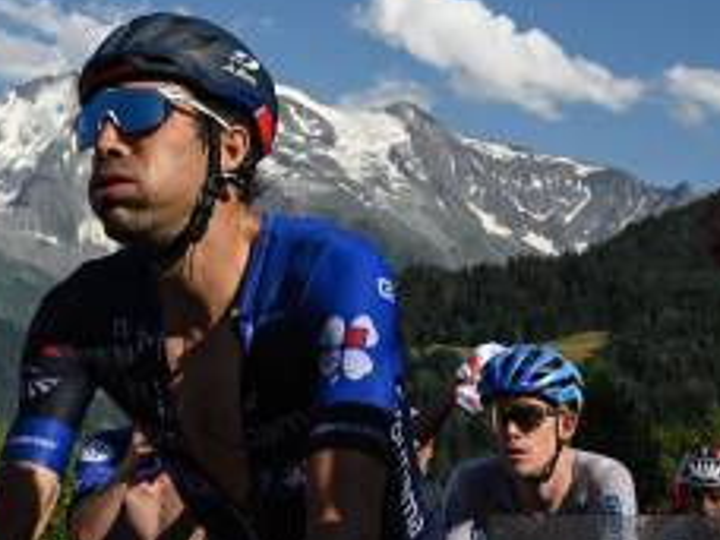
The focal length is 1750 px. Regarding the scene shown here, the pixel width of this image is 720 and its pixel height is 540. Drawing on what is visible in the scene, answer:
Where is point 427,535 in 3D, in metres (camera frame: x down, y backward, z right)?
(0.54, -3.56, 0.14)

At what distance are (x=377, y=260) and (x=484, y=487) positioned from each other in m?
3.30

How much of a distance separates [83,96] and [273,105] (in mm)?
342

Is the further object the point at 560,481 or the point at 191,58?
the point at 560,481

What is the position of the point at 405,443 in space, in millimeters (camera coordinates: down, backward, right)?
(324, -3254, 85)

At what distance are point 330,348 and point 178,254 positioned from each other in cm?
43

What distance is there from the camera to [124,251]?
337 cm

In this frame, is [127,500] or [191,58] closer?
[191,58]

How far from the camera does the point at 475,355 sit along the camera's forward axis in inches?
307

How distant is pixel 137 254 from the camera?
338 centimetres

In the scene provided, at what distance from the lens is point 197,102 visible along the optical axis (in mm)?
3122

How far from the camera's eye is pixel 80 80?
3.10 metres

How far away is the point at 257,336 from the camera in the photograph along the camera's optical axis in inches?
126

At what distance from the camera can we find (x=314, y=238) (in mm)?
3273

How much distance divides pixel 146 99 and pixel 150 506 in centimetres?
361

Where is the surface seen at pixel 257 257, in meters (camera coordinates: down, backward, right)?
(-0.02, -3.28, -0.19)

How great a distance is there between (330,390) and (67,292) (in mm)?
741

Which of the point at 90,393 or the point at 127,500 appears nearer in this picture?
the point at 90,393

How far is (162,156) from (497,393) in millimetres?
3214

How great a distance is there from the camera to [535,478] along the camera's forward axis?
6.13m

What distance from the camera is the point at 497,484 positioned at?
20.5 ft
